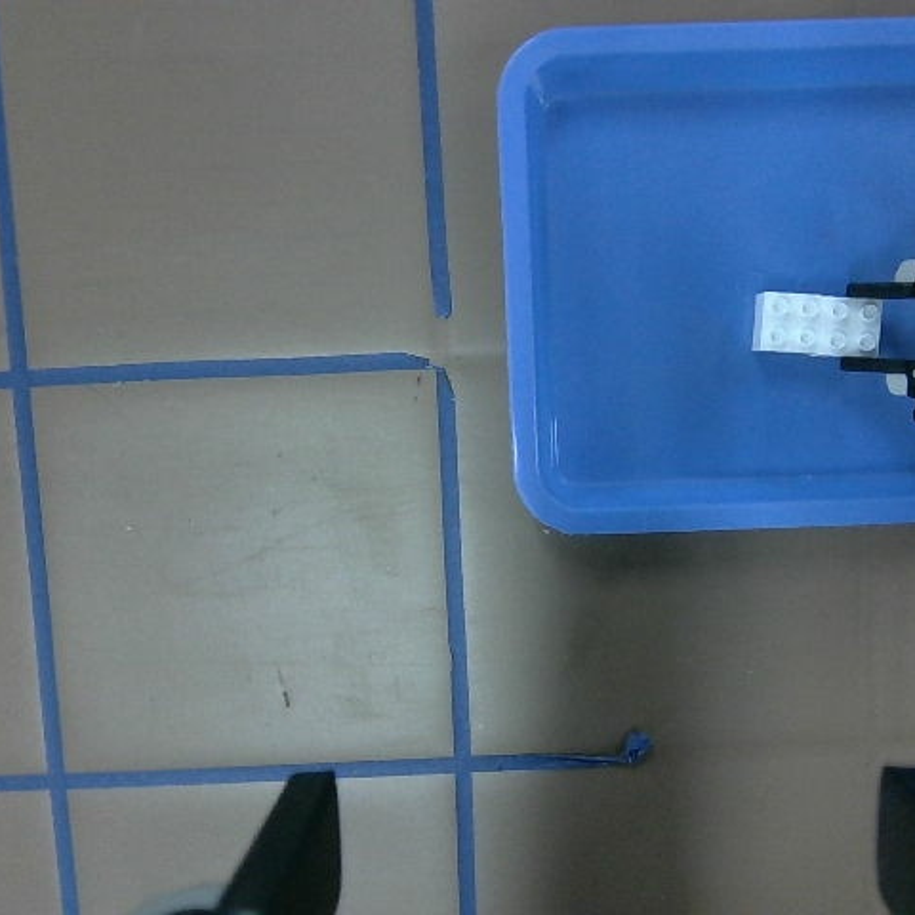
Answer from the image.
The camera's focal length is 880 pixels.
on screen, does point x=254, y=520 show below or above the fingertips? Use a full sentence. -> Point x=254, y=520 appears above the fingertips in the picture.
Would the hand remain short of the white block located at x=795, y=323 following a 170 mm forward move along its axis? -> Yes
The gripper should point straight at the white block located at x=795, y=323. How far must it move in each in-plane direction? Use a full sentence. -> Depth aside, aligning with the white block located at x=795, y=323 needs a move of 122 mm to the right and 96 mm up.
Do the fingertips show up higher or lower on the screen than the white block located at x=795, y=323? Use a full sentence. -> In the picture, the fingertips appear lower than the white block located at x=795, y=323.
